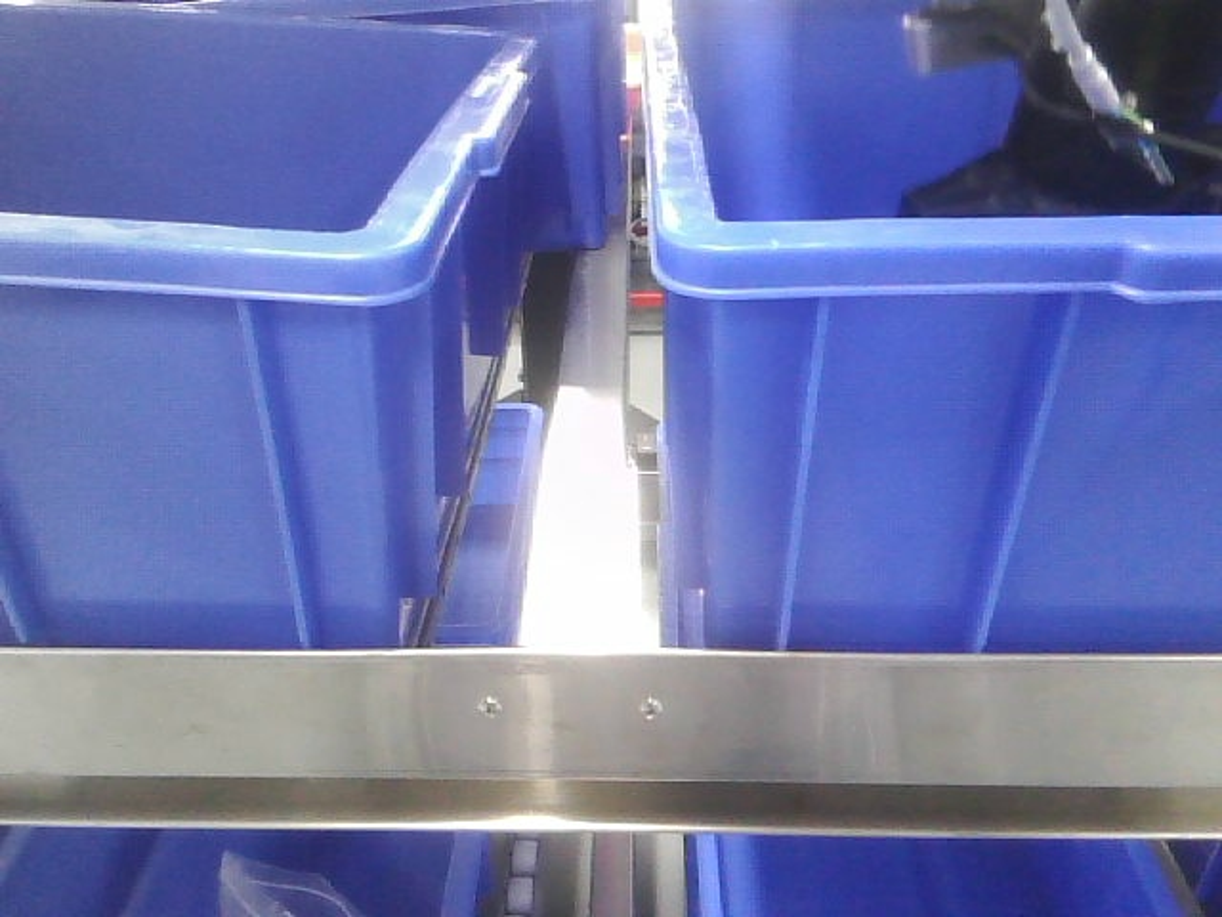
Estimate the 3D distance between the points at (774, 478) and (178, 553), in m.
0.20
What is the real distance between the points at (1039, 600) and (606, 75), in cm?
43.0
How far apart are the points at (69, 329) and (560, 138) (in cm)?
38.5
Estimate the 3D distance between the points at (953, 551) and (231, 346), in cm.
23.7
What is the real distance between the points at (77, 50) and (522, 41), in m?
0.26
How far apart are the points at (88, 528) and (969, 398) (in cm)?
28.6
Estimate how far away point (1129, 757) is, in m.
0.34
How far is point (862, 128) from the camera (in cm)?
67.4
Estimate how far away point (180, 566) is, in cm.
32.3
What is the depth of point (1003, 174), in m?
0.39
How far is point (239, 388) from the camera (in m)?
0.28
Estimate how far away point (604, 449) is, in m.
0.44
